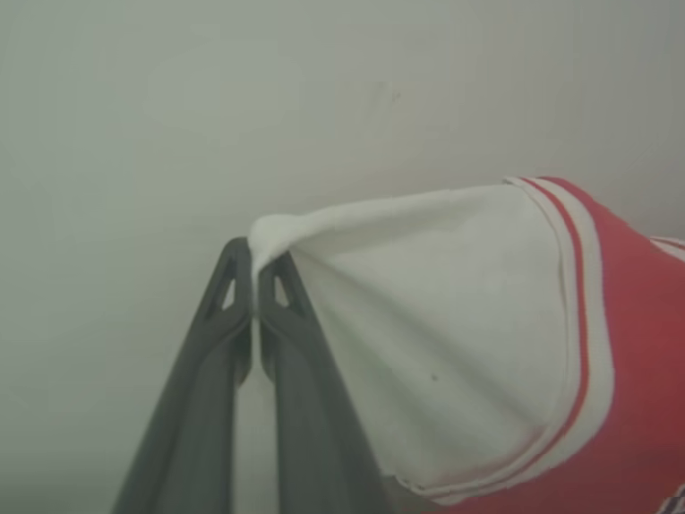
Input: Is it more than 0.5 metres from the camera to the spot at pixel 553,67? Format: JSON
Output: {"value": false}
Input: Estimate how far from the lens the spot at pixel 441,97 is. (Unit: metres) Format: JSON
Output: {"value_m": 0.26}
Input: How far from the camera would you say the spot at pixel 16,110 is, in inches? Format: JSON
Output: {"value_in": 9}
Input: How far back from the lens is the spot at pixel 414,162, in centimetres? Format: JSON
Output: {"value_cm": 28}
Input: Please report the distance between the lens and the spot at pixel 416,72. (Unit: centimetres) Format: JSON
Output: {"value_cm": 25}
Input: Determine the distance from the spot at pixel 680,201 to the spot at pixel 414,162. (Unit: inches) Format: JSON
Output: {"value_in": 7}
